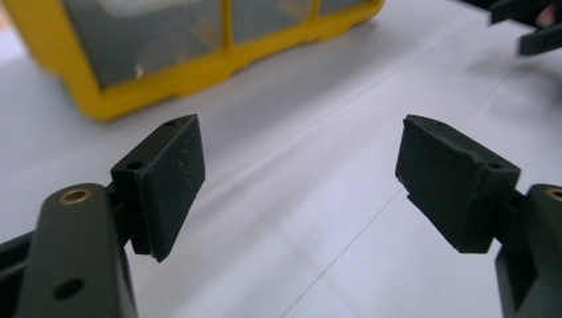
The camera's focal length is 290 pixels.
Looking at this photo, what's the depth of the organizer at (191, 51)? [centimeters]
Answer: 25.0 cm
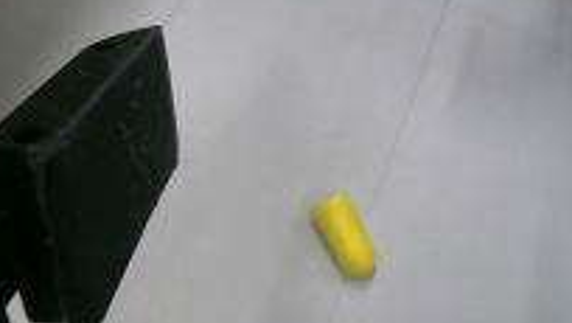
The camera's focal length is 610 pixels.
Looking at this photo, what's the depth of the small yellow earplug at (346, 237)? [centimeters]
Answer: 18.0 cm
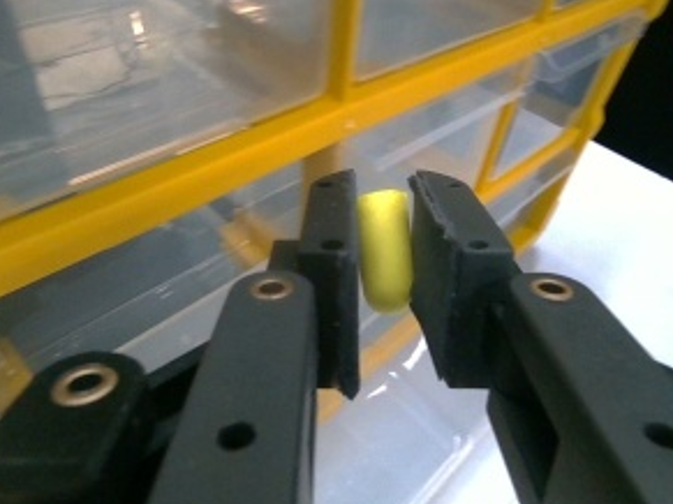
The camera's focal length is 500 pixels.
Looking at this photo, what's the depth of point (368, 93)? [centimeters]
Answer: 16.1 cm
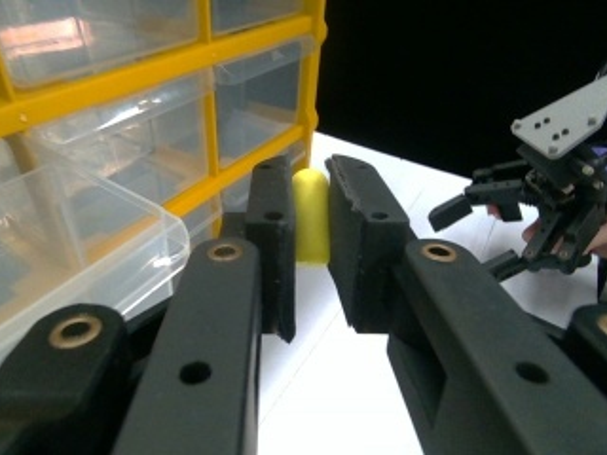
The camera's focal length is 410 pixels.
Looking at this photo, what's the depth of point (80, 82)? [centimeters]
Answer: 18.9 cm
